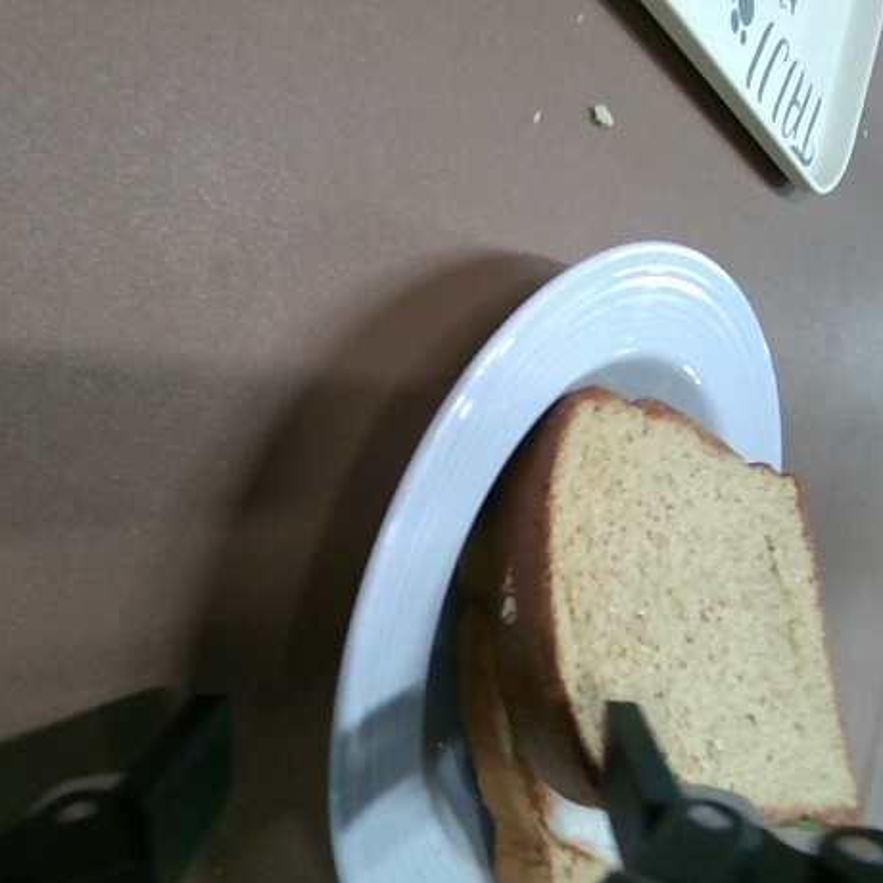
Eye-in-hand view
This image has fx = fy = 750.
**If the camera panned right, would the slice @ x=655, y=561's distance from the centre of the view grow? Answer in JSON.**
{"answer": "no"}

**If an object at the centre and the tray @ x=787, y=62 were listed from left to right, would the tray @ x=787, y=62 be listed before or after the centre object? Answer in JSON.**
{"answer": "after"}

**Where would you grab the tray @ x=787, y=62, its right or left side, to pull it in toward the middle of the image? Answer in JSON.**
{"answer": "left"}

